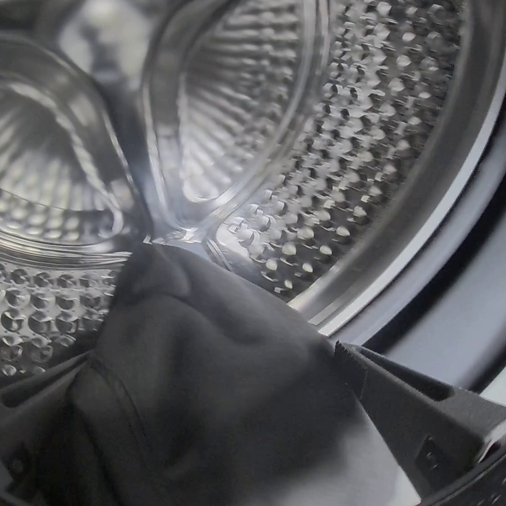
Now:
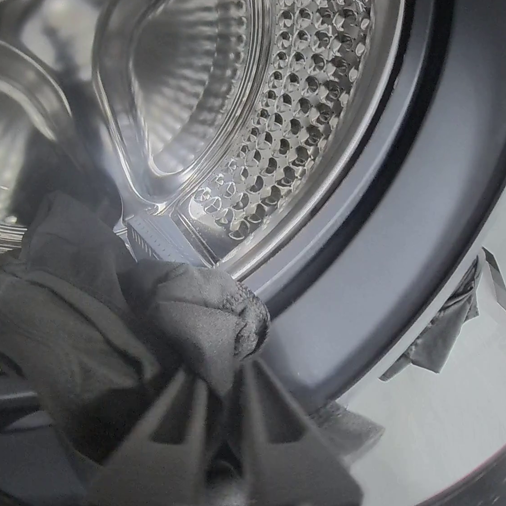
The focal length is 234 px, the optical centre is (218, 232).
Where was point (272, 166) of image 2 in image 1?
[315, 206]
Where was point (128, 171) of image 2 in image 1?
[162, 194]
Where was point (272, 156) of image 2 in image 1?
[316, 194]
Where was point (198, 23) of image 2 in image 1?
[246, 41]
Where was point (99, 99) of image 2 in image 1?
[143, 115]
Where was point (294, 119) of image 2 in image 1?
[343, 159]
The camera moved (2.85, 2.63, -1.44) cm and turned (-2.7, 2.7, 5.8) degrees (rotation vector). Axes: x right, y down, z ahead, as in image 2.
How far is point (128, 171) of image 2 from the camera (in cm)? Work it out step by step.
Same point in image 1: (162, 194)
Lens distortion: too large to triangulate
Depth by eye ≈ 28.4 cm
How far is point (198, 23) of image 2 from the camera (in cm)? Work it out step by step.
Same point in image 1: (246, 41)
Lens distortion: too large to triangulate
Depth by eye ≈ 22.3 cm
